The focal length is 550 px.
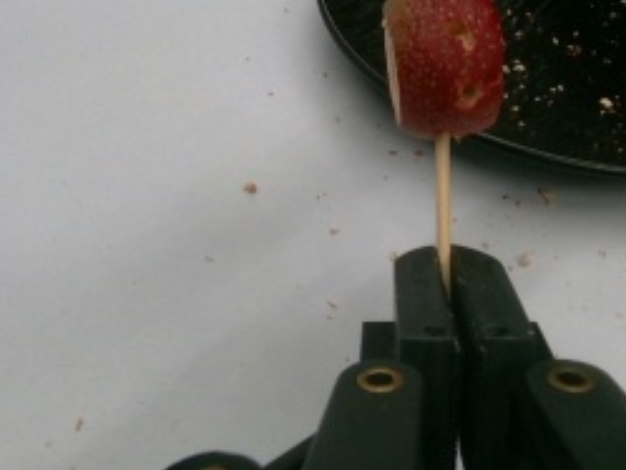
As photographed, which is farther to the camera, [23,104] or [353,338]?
[23,104]

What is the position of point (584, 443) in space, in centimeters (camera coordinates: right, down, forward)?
(2.9, 2.2, 5.4)

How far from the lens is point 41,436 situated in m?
0.14

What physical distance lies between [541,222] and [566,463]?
127 millimetres

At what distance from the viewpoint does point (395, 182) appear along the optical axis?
182 mm

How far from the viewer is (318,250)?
16.7cm

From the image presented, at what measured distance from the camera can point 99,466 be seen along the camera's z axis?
0.13m

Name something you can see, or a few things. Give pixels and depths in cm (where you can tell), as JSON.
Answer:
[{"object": "thin wooden skewer", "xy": [443, 199]}, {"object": "red fruit slice", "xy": [446, 54], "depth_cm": 8.0}]

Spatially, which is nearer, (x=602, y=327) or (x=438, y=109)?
(x=438, y=109)

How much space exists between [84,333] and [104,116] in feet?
0.29

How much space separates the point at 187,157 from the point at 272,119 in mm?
33

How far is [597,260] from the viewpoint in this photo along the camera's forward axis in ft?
0.52

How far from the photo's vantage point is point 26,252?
0.17m

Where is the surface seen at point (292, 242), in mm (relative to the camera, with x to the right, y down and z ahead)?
(-5, 2, 169)

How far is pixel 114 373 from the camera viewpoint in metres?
0.15

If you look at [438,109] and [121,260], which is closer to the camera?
[438,109]

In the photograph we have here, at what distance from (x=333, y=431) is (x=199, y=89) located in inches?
6.98

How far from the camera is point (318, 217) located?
0.17 metres
